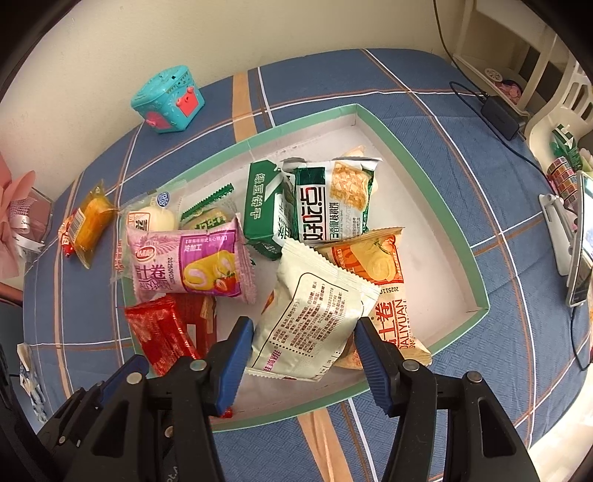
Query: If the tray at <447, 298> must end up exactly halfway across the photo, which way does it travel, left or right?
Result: Left
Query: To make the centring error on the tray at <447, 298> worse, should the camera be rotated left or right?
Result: Left
